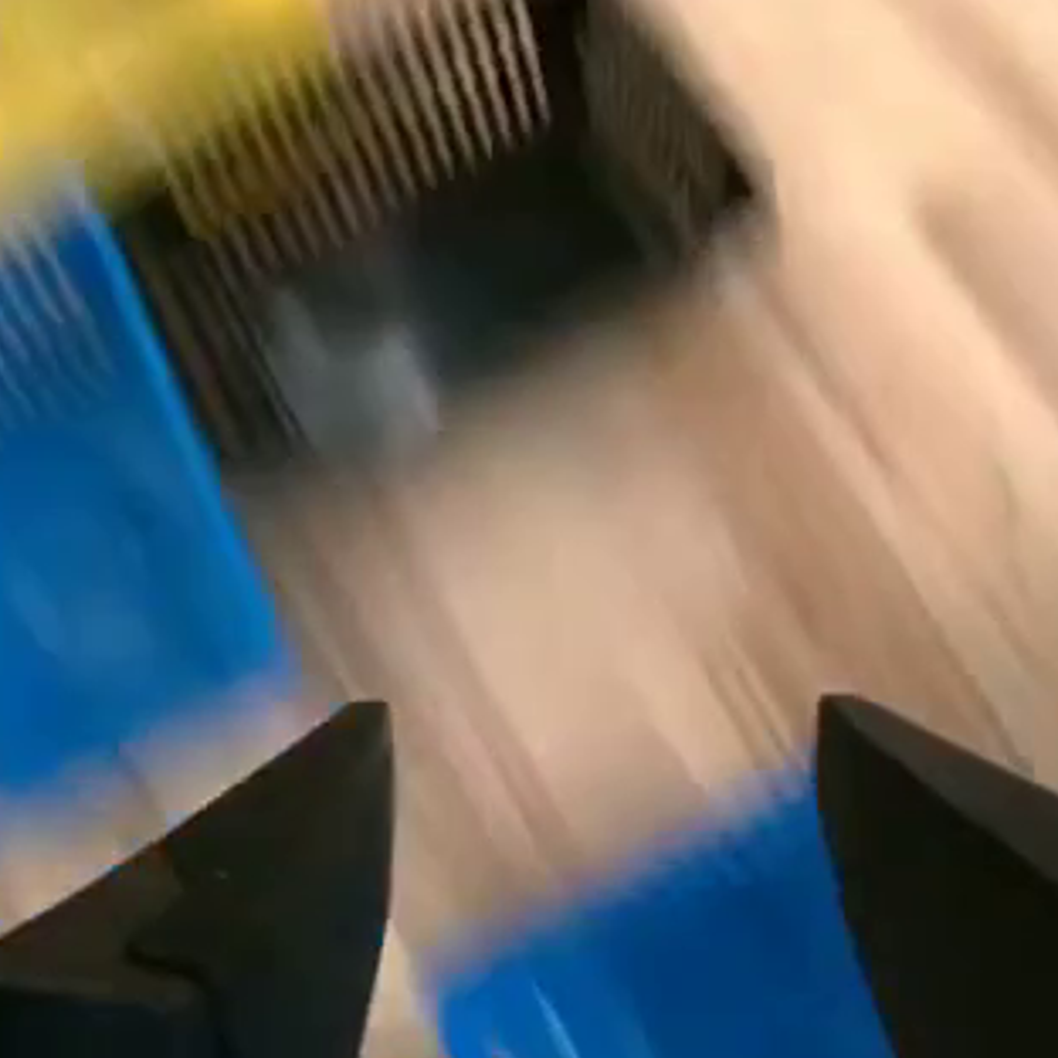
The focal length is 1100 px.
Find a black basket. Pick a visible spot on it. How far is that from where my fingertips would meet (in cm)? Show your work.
Where the fingertips would meet: pixel (620, 743), depth ≈ 10.9 cm
Black basket: pixel (449, 194), depth ≈ 33.3 cm
Ahead = object depth - fingertip depth = 33.3 - 10.9 = 22.4 cm
Right of the fingertips ≈ -3.0 cm
Down from the fingertips ≈ -12.8 cm
Straight-line distance = sqrt(ahead^2 + right^2 + down^2) = sqrt(22.4^2 + (-3.0)^2 + (-12.8)^2) = 26.0 cm
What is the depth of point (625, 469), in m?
0.308
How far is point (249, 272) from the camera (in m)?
0.335
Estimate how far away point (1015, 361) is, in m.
0.301
